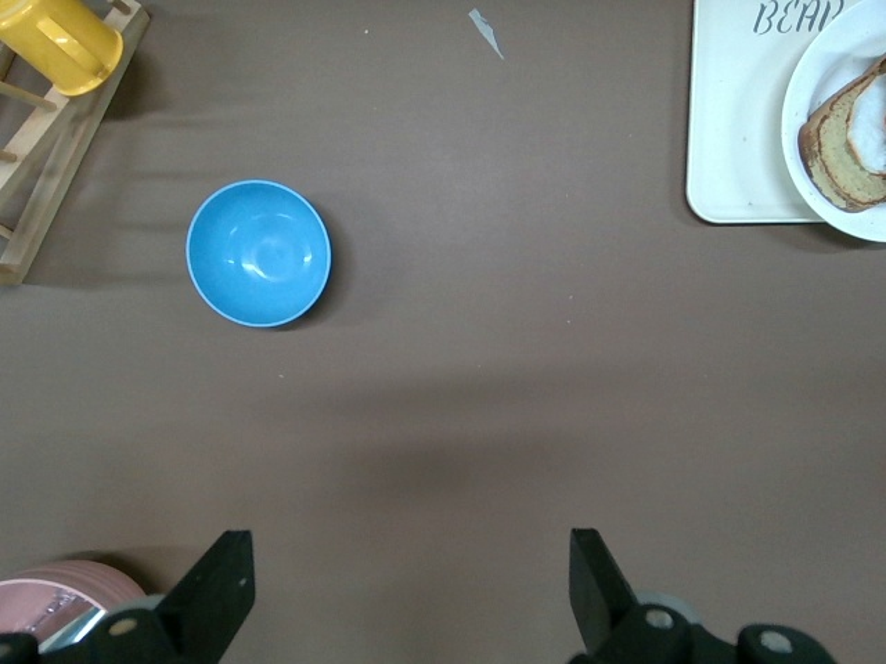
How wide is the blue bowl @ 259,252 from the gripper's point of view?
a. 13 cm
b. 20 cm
a
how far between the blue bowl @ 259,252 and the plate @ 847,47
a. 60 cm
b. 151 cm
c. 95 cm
a
